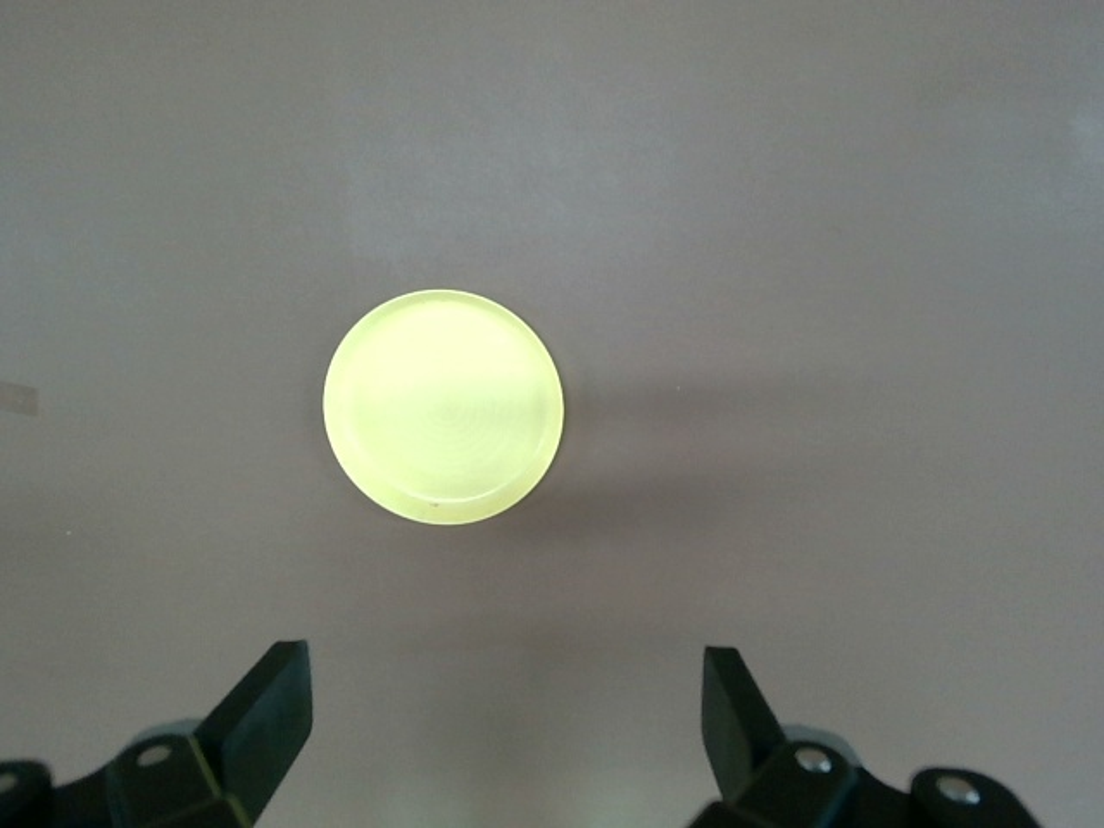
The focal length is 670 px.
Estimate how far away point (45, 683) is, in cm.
58.0
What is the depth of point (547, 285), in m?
0.514
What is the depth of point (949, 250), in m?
0.509
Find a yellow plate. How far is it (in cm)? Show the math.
Location: (444, 407)
Edges: (323, 407), (564, 407)
Apparent size = 564 - 323 = 241 px
True size ~ 18.8 cm
Distance = focal length * true size / apparent size = 670 * 18.8 / 241 = 52.3 cm
